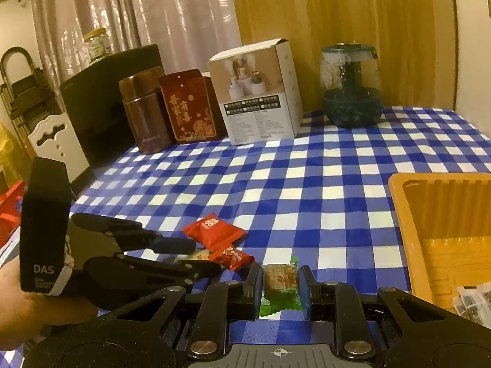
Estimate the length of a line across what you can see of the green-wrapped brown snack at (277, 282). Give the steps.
Real size ≈ 2.5 cm
Edges: (275, 263), (280, 311)
Apparent size = √((280 − 275)² + (311 − 263)²) = 48 px
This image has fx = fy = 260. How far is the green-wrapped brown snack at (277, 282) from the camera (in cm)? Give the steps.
Depth = focal length × real size ÷ apparent size = 260 × 2.5 ÷ 48 = 13.5 cm
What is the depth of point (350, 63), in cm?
40.1
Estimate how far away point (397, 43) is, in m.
0.455
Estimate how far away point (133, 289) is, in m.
0.154
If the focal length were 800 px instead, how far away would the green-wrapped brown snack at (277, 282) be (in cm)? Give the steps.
Depth = focal length × real size ÷ apparent size = 800 × 2.5 ÷ 48 = 41.7 cm
